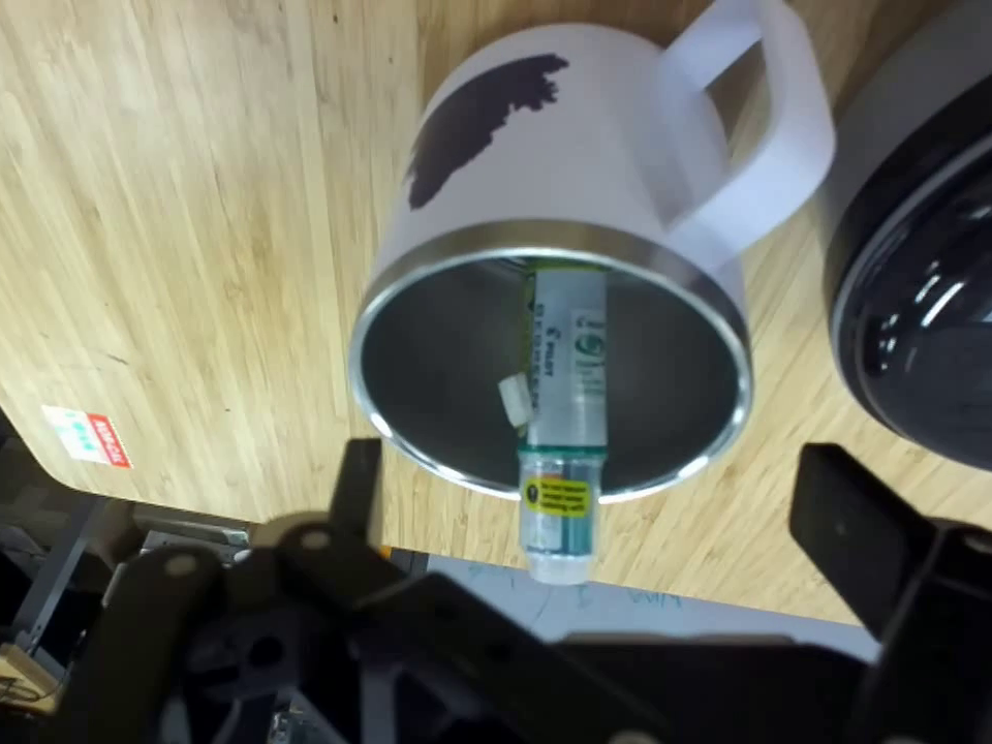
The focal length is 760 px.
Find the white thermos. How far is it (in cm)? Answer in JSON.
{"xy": [587, 156], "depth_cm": 14.9}
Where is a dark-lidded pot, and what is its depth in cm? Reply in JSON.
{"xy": [989, 300], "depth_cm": 16.6}
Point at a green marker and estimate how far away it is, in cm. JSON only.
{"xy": [565, 403], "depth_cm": 17.9}
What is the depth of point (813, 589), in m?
0.406
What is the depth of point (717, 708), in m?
0.085
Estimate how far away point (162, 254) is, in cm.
29.0
